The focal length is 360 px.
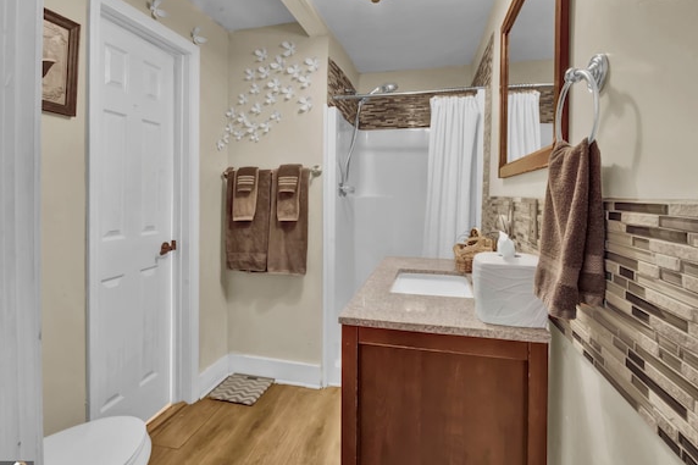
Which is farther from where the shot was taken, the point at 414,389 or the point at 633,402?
the point at 414,389

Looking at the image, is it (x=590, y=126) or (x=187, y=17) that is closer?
(x=590, y=126)

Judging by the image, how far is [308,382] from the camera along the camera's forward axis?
7.92ft

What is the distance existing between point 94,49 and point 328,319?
188 centimetres

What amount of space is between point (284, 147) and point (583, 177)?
1.92 m

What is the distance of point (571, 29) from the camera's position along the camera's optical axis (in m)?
0.92

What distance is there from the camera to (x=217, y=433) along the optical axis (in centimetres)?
191

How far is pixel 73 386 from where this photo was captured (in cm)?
151

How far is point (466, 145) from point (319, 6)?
1.26 metres

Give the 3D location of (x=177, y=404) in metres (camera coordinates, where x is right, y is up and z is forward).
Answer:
(-1.04, -1.04, 2.17)

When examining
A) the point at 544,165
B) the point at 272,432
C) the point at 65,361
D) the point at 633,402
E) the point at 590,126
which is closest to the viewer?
the point at 633,402

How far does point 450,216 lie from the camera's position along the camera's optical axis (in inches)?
97.9

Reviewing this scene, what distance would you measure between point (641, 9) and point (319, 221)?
1.91 metres

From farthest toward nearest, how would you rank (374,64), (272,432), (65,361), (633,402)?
(374,64) → (272,432) → (65,361) → (633,402)

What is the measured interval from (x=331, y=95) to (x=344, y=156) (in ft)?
1.58

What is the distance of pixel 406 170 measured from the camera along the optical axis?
3.06m

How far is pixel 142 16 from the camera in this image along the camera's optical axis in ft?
5.80

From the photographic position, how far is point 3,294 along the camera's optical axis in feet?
1.20

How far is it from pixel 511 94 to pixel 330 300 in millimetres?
1574

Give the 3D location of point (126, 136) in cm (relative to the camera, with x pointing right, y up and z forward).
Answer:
(-112, 49, 179)

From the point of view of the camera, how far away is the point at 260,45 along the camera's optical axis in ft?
7.75

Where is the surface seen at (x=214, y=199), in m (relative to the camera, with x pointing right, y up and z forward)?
(-0.90, 0.22, 2.37)

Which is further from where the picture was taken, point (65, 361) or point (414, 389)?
point (65, 361)
